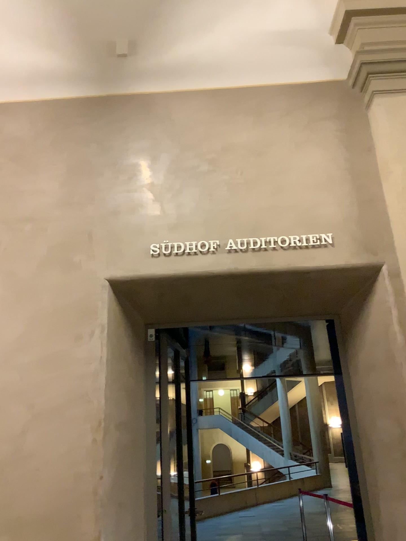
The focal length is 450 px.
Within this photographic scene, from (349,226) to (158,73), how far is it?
1880 mm

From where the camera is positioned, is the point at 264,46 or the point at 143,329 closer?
the point at 143,329

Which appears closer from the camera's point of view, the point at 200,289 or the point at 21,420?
the point at 21,420

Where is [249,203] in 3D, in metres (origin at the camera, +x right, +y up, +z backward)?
(0.33, 0.43, -3.11)

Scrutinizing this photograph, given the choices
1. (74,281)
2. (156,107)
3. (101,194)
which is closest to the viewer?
(74,281)

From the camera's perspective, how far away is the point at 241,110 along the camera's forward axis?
3391 mm

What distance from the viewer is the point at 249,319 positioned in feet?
11.1

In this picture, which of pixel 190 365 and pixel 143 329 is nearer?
pixel 143 329

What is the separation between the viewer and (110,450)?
8.79 feet

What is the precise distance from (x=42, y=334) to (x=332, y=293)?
1973 mm

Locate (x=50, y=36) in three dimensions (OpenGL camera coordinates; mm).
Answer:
(-1243, 1880, -3695)

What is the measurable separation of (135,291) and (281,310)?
1079 mm

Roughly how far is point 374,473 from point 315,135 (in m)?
2.34

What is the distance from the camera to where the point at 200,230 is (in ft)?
10.0

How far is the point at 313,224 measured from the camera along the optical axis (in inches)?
120

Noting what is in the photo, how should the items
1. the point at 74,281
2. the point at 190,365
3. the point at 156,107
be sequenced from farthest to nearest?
the point at 190,365 → the point at 156,107 → the point at 74,281

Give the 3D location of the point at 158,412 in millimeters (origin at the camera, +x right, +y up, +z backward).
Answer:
(-339, -1148, -3506)

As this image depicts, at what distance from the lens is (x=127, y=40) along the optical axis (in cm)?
366

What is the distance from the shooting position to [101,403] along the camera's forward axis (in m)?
2.73

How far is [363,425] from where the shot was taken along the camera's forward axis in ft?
9.98

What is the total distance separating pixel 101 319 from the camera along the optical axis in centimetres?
287

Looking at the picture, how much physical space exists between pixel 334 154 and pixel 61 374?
2363mm

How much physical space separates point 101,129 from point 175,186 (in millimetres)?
751
